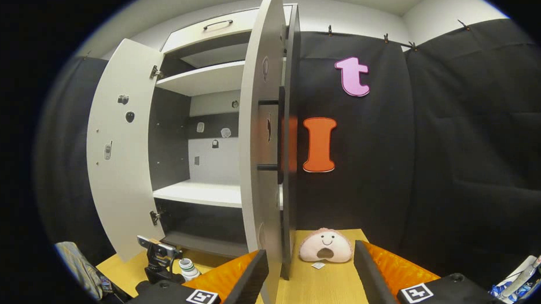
sensor-to-spot at pixel 158,200 distance: 61.2 cm
the spot at pixel 295,42 to the spot at pixel 229,177 straight line: 69.0 cm
the spot at pixel 382,195 distance from viewpoint: 84.0 cm
the spot at pixel 442,97 to the spot at pixel 376,178 dist: 67.0 cm
distance from camera to the spot at pixel 376,178: 84.8 cm
farther object (the spot at pixel 295,42 | the spot at pixel 229,177): the spot at pixel 229,177
the spot at pixel 442,97 camera range: 62.6 cm
camera depth of the spot at pixel 416,246: 69.0 cm
